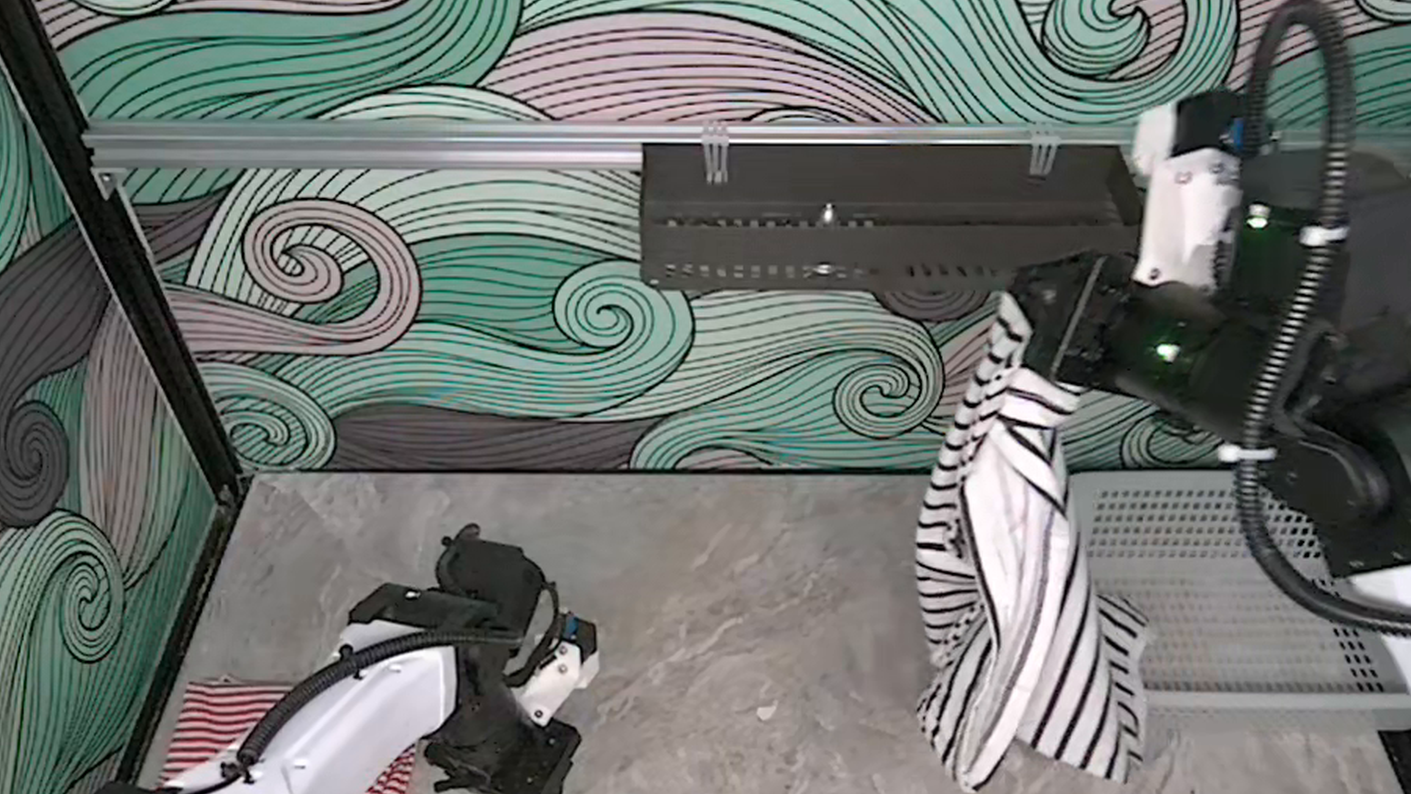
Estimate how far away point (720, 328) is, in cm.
112.7
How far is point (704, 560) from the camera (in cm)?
116.1
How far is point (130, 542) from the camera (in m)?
1.09
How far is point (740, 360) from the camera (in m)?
1.16
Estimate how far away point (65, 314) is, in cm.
98.4
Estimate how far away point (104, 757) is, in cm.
104.4
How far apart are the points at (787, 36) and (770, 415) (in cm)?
40.1
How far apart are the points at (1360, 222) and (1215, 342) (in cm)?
9.4
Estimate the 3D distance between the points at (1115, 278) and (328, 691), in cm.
43.7
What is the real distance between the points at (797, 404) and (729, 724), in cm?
37.1
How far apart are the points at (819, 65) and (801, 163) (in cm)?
7.7
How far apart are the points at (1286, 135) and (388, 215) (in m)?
0.79
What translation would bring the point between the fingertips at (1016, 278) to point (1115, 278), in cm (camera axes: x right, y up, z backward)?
2.0, -2.6, 10.1
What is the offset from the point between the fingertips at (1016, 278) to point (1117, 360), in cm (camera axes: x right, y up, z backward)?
2.4, -6.3, 9.4
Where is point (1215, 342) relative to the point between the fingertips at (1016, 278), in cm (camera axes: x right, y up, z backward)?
5.2, -6.4, 13.7
